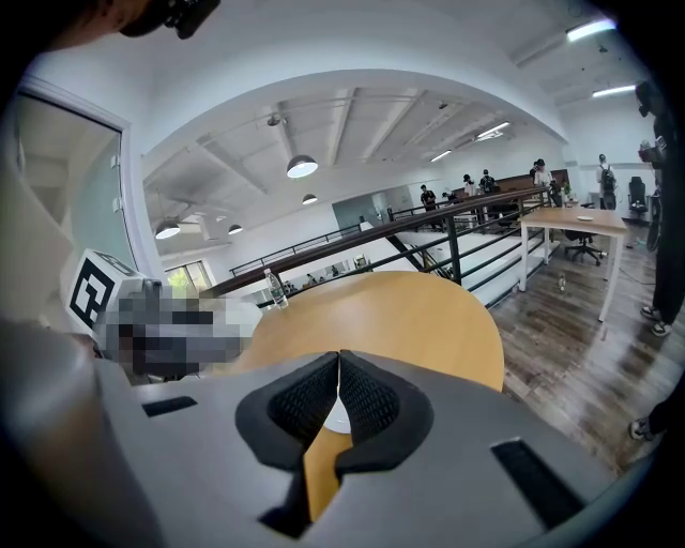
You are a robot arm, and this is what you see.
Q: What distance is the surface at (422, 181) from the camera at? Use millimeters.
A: 6132 mm
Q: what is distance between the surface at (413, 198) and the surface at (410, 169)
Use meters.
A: 1.27 m
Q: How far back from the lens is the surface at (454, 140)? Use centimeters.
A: 413 cm
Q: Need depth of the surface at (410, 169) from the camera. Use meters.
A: 5.94 m
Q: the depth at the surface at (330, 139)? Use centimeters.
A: 394 cm
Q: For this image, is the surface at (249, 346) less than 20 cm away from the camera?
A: no
